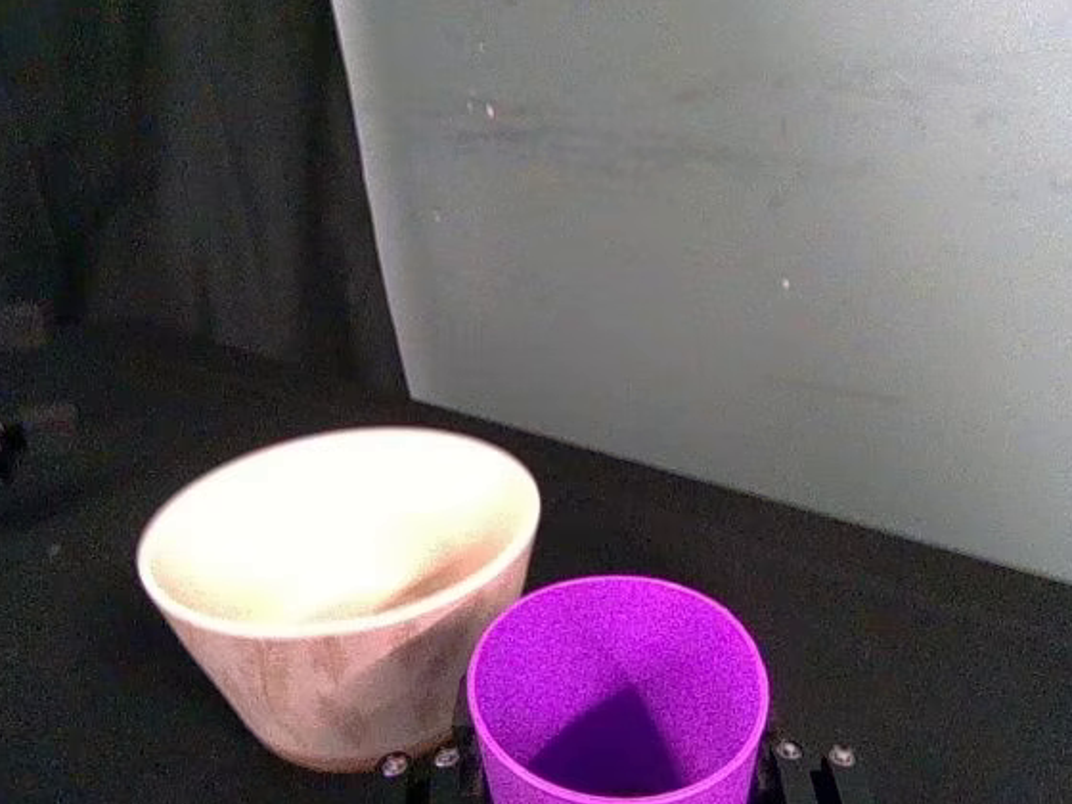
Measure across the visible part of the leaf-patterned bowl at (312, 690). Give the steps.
Physical size ~ 12.8 cm
Opposite edges: (216, 687), (516, 461)
Apparent size = sqrt((516 - 216)**2 + (687 - 461)**2) = 376 px
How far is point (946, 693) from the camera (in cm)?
28.4
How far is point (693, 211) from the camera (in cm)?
68.9
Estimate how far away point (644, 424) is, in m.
0.810
